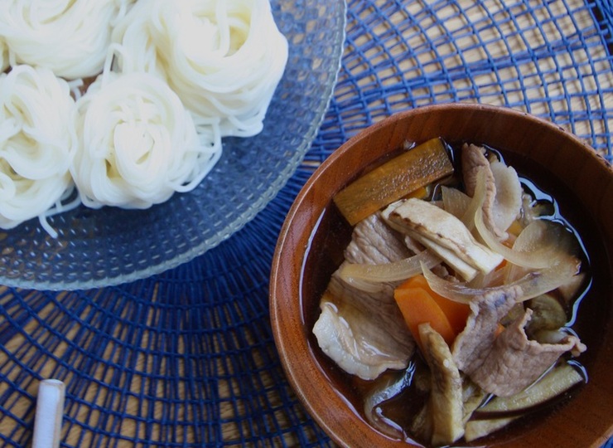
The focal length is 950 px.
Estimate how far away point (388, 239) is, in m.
0.322
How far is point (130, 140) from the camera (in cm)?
34.5
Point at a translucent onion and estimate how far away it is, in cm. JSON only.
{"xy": [526, 282], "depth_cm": 30.8}
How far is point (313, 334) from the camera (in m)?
0.320
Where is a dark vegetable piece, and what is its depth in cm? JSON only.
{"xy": [393, 180], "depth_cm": 32.6}
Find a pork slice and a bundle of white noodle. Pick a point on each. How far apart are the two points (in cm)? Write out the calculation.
Pork slice: pixel (519, 359), depth ≈ 30.6 cm
Bundle of white noodle: pixel (137, 143), depth ≈ 34.7 cm
Difference in the image plane ≈ 14.9 cm
Depth difference = 34.7 − 30.6 = 4.1 cm
Distance = √(difference in the image plane² + depth difference²) = √(14.9² + 4.1²) = 15.5 cm
